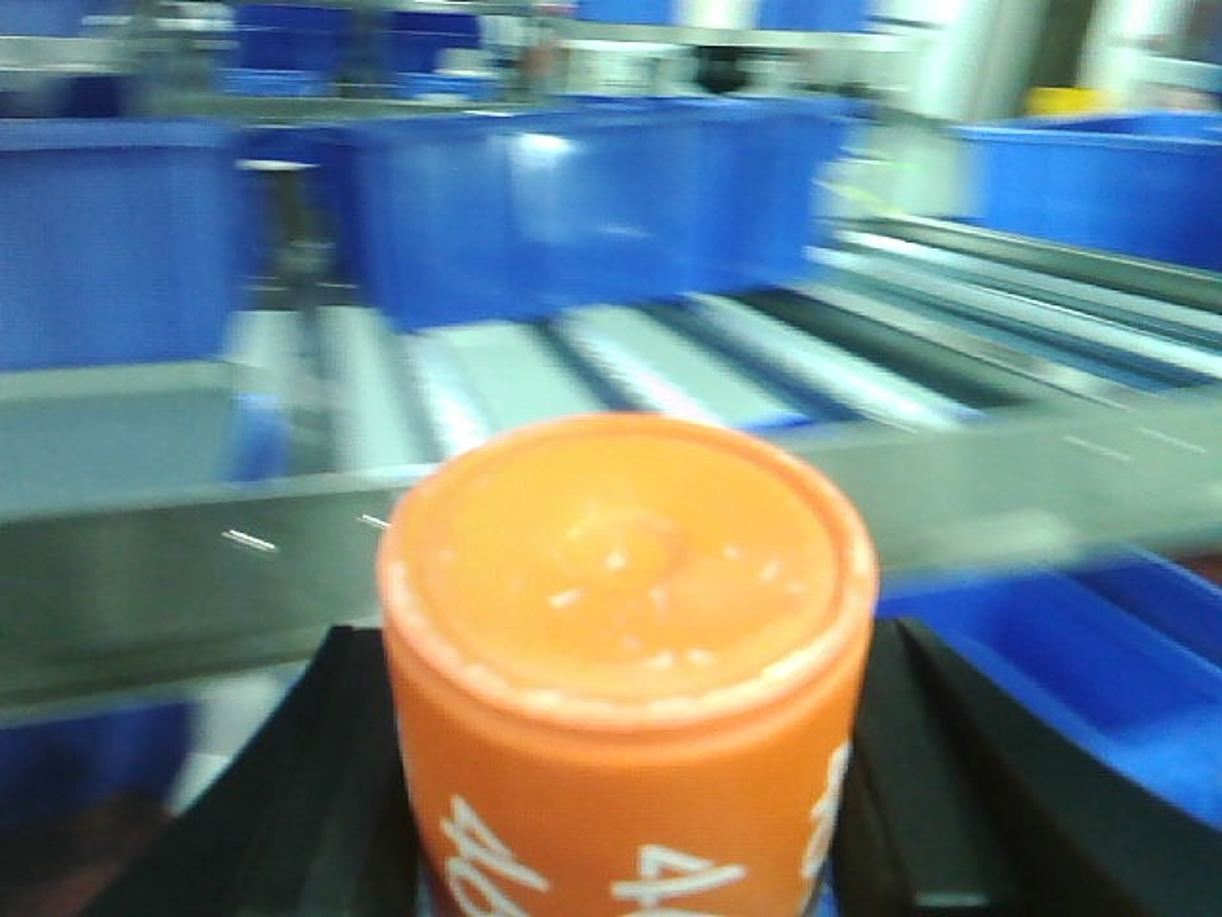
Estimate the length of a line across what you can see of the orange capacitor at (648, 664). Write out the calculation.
Actual size ≈ 4.1 cm
Edges: (388, 664), (865, 664)
Size in the image = 865 − 388 = 477 px
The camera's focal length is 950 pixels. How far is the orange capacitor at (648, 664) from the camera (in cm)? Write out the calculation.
Distance = focal length × actual size ÷ size in the image = 950 × 4.1 ÷ 477 = 8.2 cm
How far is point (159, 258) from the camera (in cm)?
62.0
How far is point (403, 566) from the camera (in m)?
0.086
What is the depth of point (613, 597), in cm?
8.3
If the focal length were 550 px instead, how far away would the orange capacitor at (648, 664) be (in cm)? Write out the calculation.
Distance = focal length × actual size ÷ size in the image = 550 × 4.1 ÷ 477 = 4.7 cm
